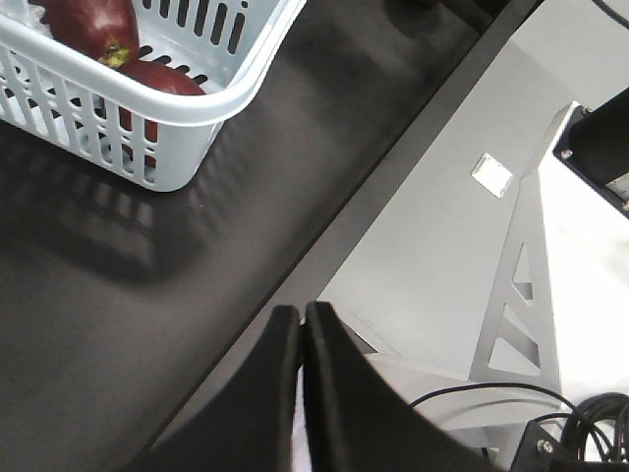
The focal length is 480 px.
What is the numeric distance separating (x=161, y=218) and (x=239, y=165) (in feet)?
0.27

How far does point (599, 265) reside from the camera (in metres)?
0.43

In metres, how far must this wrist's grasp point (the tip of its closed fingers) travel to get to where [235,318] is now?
0.24

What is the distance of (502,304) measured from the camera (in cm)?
47.7

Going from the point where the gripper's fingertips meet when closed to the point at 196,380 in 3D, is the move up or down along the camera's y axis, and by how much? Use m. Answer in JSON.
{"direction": "down", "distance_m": 0.079}

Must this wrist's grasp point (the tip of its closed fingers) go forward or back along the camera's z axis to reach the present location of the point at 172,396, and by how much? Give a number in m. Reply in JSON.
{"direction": "forward", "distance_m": 0.197}

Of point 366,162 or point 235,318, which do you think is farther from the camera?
point 366,162

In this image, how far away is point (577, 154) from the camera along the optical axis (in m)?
0.44

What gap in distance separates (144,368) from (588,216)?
38.7cm

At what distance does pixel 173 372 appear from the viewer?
325mm

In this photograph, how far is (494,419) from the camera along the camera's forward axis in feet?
1.34

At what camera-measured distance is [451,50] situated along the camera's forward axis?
57.9 cm

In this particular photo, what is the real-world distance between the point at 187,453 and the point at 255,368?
26mm

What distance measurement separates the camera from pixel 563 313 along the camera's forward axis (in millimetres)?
418

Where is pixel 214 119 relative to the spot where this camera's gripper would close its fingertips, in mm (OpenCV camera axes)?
(-48, -82, 146)

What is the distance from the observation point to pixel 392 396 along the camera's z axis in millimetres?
79

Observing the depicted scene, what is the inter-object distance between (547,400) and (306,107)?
32.3 centimetres

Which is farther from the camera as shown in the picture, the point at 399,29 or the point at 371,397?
the point at 399,29

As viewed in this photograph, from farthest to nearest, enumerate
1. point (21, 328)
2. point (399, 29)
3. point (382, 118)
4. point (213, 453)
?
point (399, 29) → point (382, 118) → point (21, 328) → point (213, 453)

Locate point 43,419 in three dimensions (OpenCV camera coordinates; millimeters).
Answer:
(-152, 119, 290)

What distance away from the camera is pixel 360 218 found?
13.92 inches

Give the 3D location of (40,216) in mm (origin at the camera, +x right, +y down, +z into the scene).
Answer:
(-181, 1, 342)

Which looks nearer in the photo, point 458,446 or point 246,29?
point 458,446

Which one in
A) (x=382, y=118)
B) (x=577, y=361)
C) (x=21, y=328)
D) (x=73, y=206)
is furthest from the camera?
(x=382, y=118)

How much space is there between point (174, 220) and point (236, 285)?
6.9 centimetres

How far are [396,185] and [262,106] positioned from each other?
0.494ft

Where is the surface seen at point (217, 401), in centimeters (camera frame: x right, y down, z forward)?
(-1.3, 2.9, 7.7)
